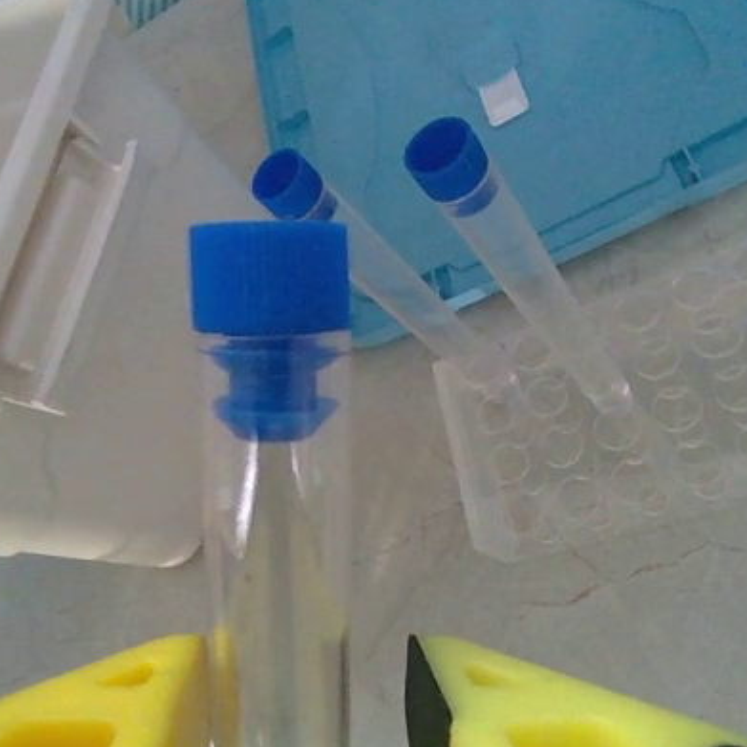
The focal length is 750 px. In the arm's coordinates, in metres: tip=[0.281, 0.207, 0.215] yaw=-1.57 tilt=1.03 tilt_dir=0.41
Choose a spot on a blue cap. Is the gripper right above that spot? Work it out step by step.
Blue cap: at (270, 277)
Spot straight below the gripper: (308, 673)
Offset right in the picture ≈ 0.020 m (measured in the arm's xy plane; from this camera angle, the point appears left of the landing spot)
Offset up in the picture ≈ 0.031 m
Picture right, in the arm's axes = (cos(yaw), sin(yaw)) = (cos(-1.57), sin(-1.57)) = (0.001, -1.000)
Picture up, in the arm's axes = (-sin(yaw), cos(yaw)) = (1.000, 0.001)
Move = offset right · picture right + offset up · picture up = 0.020 · (0.001, -1.000) + 0.031 · (1.000, 0.001) = (0.031, -0.020) m
Target = tip + move = (0.281, 0.207) + (0.031, -0.020) = (0.312, 0.187) m
Length of the move = √(0.031² + (-0.020)²) = 0.037 m
Lined up (within 0.02 m)? 0.037 ≥ 0.02, so no
